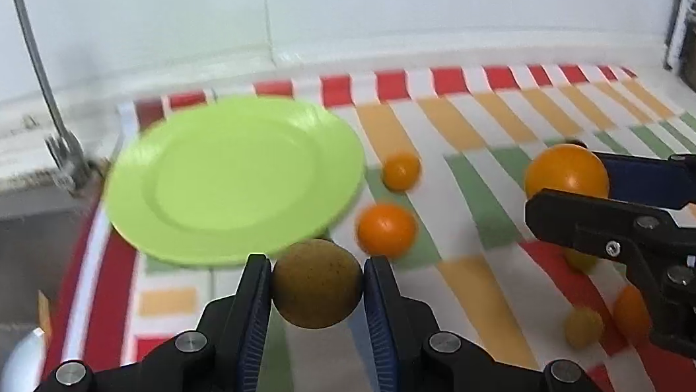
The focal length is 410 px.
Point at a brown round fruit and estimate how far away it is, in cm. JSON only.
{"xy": [317, 283], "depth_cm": 10.7}
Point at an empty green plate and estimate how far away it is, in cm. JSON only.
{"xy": [234, 181], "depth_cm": 33.0}
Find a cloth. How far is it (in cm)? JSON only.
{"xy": [487, 138], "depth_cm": 37.2}
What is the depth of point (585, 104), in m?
0.426
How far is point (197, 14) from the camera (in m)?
0.388
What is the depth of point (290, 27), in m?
0.418
